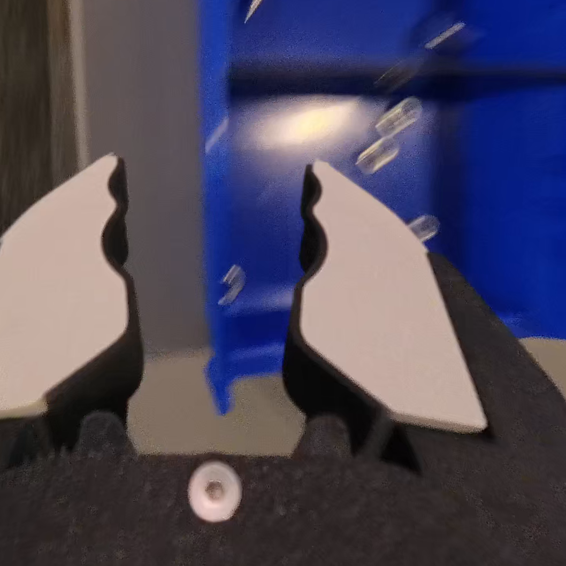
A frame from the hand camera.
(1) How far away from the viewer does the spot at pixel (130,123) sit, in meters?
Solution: 0.23
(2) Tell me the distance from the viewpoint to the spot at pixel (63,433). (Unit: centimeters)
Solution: 7
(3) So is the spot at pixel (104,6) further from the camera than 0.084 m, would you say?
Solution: Yes
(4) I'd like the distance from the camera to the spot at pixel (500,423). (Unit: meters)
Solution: 0.07
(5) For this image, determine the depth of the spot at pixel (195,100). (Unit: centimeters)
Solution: 24
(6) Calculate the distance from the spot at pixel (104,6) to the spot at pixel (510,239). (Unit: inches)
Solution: 11
